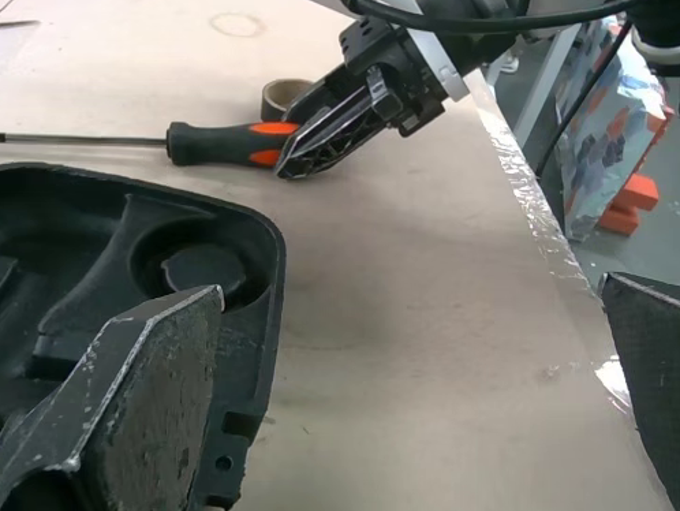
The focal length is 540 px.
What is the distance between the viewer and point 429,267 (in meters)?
0.282

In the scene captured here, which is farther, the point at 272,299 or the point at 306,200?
the point at 306,200

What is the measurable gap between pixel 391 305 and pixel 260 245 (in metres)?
0.068

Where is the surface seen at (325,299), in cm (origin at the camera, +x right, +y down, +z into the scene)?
(-0.6, 2.1, 25.1)

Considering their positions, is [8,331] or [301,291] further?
[301,291]

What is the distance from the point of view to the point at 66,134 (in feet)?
1.002

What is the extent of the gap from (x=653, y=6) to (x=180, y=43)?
31.3 cm

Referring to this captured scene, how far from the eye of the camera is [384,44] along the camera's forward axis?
26.5 centimetres

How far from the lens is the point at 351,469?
19.2 centimetres

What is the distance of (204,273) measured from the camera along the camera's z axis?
227mm

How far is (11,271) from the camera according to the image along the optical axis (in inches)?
8.20

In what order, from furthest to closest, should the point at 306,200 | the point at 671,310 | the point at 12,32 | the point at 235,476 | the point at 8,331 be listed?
1. the point at 12,32
2. the point at 306,200
3. the point at 8,331
4. the point at 235,476
5. the point at 671,310

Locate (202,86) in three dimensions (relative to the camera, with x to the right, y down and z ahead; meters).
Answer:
(-0.091, -0.113, 0.368)

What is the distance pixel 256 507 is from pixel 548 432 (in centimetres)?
12.2

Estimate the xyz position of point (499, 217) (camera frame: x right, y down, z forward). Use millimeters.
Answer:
(98, -23, 329)

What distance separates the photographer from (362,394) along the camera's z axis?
21.7 cm

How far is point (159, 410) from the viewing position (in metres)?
0.072

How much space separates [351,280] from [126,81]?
8.28 inches

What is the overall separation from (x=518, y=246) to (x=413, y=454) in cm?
15.6

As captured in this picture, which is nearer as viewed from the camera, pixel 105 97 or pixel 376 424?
pixel 376 424

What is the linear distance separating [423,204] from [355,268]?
7.7 centimetres

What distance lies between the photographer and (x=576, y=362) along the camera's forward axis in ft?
0.822

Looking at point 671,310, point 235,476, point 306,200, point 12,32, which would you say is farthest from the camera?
point 12,32
